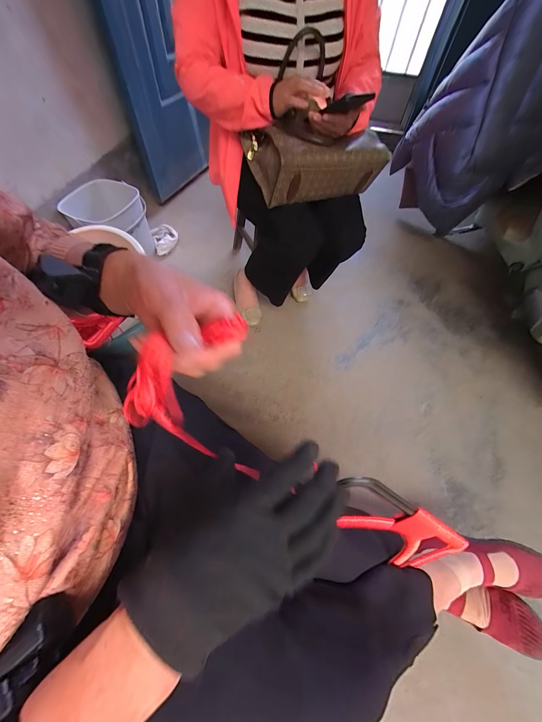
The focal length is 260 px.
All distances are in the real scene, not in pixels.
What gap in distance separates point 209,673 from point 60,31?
155.7cm

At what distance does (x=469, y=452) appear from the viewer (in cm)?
80.2

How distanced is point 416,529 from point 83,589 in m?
0.341

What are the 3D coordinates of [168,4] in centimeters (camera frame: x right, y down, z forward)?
(-37.6, -130.8, 95.4)

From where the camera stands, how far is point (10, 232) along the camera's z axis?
24.4 cm

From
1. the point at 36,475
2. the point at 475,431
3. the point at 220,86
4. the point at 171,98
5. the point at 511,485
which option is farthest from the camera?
the point at 171,98

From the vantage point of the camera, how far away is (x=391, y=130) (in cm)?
200.5

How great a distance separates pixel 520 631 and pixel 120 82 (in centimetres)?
200.5

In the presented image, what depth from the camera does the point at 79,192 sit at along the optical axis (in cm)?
104.0

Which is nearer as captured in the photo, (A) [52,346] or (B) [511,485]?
(A) [52,346]

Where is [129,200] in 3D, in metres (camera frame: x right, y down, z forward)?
(-0.584, -0.661, 1.072)

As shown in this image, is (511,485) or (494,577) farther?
(511,485)

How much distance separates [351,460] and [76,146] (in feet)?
4.875

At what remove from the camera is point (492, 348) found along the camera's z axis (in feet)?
3.288

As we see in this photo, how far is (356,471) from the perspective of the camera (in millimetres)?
799

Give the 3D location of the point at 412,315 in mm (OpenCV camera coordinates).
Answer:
(592, -192, 1090)

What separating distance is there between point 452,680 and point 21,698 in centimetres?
79.9

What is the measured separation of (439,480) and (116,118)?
6.013 feet

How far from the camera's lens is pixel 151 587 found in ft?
0.557

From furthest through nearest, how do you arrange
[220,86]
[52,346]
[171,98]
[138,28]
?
[171,98] → [138,28] → [220,86] → [52,346]

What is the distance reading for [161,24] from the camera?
102.6cm

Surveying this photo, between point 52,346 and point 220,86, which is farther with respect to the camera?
point 220,86

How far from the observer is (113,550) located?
0.231m
